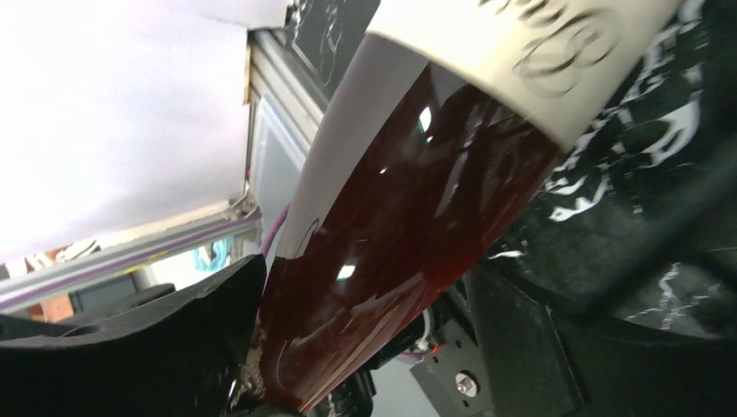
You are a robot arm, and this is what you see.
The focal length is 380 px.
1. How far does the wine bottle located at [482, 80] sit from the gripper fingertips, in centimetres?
9.0
